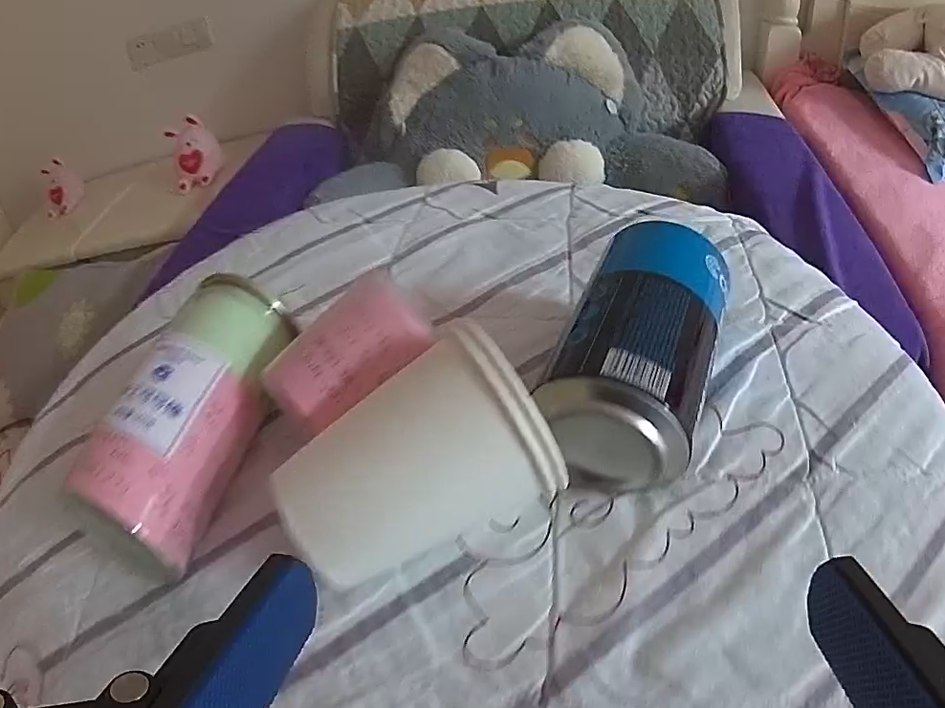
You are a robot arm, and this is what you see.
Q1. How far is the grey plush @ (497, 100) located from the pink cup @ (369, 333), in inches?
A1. 26.7 inches

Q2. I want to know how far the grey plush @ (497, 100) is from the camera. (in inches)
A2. 30.6 inches

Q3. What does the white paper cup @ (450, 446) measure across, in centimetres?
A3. 5.9 centimetres

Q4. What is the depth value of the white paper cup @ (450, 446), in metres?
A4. 0.191 metres

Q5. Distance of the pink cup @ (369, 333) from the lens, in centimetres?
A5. 23.2 centimetres

